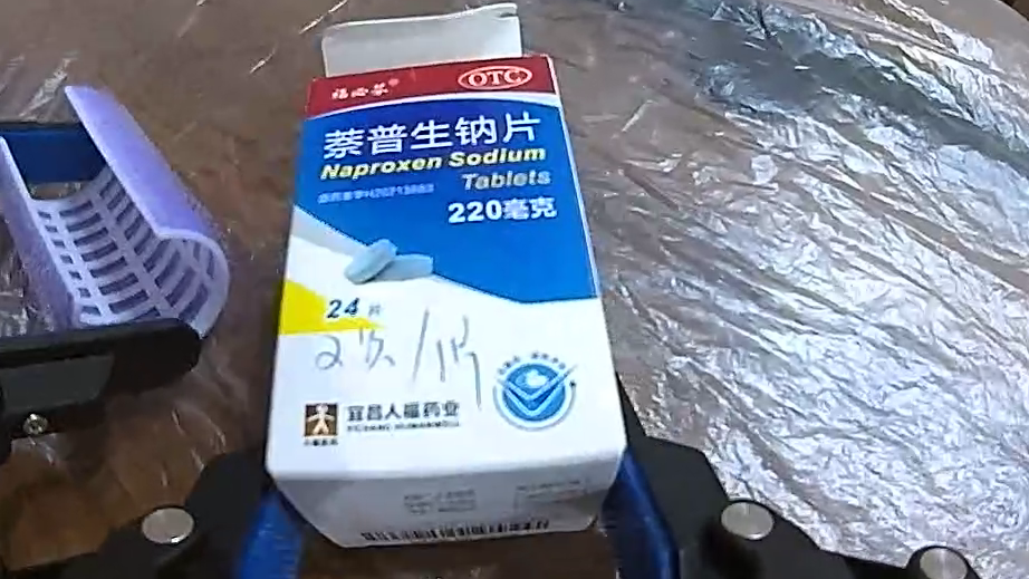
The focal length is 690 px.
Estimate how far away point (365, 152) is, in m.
0.108
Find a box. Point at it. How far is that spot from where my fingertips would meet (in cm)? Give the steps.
Where the fingertips would meet: at (462, 425), depth ≈ 12.9 cm
Box: at (448, 283), depth ≈ 9.2 cm
Forward = object depth - fingertip depth = 9.2 - 12.9 = -3.7 cm
Right of the fingertips ≈ -0.2 cm
Down from the fingertips ≈ -3.0 cm
Distance = √(forward² + right² + down²) = √((-3.7)² + (-0.2)² + (-3.0)²) = 4.8 cm
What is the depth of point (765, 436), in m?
0.123
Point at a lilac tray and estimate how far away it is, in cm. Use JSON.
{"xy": [113, 239], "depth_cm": 13.8}
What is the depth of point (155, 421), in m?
0.139
